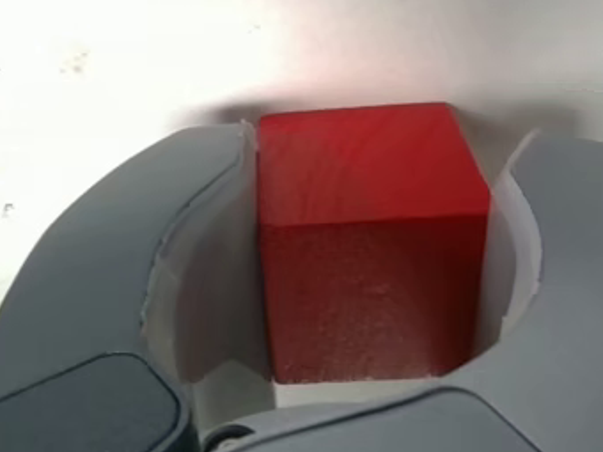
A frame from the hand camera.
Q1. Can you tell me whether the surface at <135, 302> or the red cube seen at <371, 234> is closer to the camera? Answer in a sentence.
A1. The nearer to the camera, of the surface at <135, 302> and the red cube seen at <371, 234>, is the surface at <135, 302>.

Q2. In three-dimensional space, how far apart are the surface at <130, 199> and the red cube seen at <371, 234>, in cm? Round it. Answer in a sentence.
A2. distance from the surface at <130, 199> to the red cube seen at <371, 234> is roughly 4 cm

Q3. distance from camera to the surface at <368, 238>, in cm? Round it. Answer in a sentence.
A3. Looking through the camera, the surface at <368, 238> is about 12 cm away.

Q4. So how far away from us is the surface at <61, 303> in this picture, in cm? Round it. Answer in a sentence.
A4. The surface at <61, 303> lies at roughly 8 cm from the camera.

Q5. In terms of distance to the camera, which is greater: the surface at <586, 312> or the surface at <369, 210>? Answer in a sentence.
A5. Measured from the camera, the farther of the surface at <586, 312> and the surface at <369, 210> is the surface at <369, 210>.

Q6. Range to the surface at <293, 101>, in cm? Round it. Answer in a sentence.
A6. From the lens, the surface at <293, 101> is about 14 cm away.

